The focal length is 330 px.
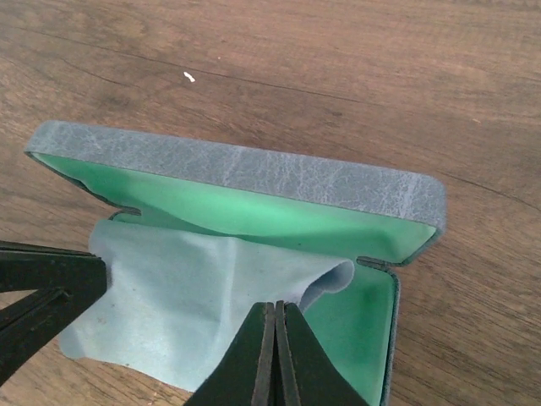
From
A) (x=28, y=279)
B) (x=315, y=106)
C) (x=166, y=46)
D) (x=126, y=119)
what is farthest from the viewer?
(x=166, y=46)

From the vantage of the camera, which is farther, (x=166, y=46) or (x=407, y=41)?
(x=166, y=46)

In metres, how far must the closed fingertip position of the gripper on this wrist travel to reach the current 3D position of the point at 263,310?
0.011

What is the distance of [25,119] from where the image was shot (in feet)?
0.887

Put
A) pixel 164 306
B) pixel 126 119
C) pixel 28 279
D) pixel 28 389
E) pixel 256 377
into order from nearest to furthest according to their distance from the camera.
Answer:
pixel 256 377, pixel 28 279, pixel 164 306, pixel 28 389, pixel 126 119

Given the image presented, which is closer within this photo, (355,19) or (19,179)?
(19,179)

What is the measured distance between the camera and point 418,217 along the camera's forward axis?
94 millimetres

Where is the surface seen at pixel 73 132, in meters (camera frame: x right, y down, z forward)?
(-0.077, -0.028, 0.128)

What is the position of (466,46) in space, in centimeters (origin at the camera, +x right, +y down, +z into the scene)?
(13.9, -11.1, 23.0)

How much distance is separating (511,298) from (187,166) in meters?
0.158

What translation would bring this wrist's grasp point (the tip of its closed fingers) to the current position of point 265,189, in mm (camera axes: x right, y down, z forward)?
(-3, -39, 10)

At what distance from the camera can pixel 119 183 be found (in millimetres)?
149

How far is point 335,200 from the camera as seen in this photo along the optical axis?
10.0cm

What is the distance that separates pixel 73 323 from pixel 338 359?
11.2 cm

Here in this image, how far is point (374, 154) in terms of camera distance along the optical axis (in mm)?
201

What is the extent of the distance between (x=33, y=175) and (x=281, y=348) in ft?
0.822

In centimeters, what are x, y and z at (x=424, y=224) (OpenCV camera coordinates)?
(4.5, 0.6, 9.5)

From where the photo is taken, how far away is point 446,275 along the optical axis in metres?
0.163

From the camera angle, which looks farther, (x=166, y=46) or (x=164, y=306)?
(x=166, y=46)

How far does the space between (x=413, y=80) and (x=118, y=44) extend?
0.839 feet

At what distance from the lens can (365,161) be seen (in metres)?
0.200

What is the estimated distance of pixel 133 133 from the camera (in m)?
0.123

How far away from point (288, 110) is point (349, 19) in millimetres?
104

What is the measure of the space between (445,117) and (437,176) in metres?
0.045

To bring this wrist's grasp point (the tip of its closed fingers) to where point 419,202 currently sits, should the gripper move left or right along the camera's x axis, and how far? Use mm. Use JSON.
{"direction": "right", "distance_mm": 42}

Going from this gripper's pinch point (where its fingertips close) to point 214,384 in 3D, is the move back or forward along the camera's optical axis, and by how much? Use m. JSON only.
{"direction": "back", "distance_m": 0.041}

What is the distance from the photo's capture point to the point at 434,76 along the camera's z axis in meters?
0.222
